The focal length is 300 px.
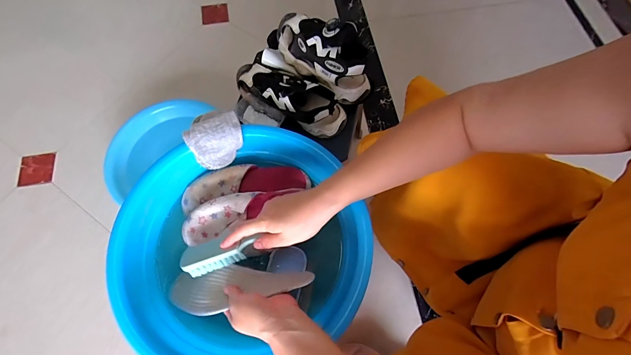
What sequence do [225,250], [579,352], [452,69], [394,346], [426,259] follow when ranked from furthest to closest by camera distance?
[452,69] → [394,346] → [426,259] → [225,250] → [579,352]

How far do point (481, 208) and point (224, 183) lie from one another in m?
0.411

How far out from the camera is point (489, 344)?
1.486 feet

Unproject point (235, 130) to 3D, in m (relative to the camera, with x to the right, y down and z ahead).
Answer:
(-0.124, -0.073, 0.473)

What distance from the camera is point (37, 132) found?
92.9cm

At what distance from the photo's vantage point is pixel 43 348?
2.405ft

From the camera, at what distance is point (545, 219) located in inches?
17.21

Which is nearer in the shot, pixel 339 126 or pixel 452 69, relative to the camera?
pixel 339 126

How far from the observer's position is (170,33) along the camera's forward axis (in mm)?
1022

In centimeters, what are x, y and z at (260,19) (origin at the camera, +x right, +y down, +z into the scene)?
(-24.6, -70.1, 134.7)

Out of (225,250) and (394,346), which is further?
(394,346)

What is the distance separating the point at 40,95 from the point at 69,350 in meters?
0.793

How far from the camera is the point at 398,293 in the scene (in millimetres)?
801

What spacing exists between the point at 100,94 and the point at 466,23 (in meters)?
1.339

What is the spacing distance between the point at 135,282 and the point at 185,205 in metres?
0.132

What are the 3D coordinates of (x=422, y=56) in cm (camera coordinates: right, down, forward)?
(43.8, -49.4, 124.2)

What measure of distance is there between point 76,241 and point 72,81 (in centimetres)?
54.4

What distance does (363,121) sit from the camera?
95.0 cm

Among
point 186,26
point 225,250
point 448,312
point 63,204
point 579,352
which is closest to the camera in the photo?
point 579,352

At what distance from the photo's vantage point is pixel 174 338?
41.0 cm

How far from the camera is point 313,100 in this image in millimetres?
606

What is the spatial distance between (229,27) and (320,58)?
0.649m
